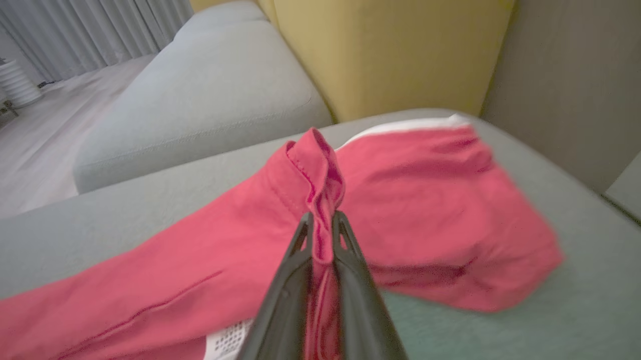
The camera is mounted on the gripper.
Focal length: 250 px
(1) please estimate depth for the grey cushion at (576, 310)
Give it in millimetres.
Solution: The camera is 150 mm from the grey cushion at (576, 310).
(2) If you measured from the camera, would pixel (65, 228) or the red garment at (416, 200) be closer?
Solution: Going with the red garment at (416, 200).
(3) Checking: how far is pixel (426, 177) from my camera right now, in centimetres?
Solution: Looks like 20 cm.
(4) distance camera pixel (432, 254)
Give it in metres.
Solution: Maybe 0.15 m.
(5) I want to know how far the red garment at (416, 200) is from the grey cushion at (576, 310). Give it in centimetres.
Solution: It's about 12 cm.
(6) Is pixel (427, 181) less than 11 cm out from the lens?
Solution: Nope
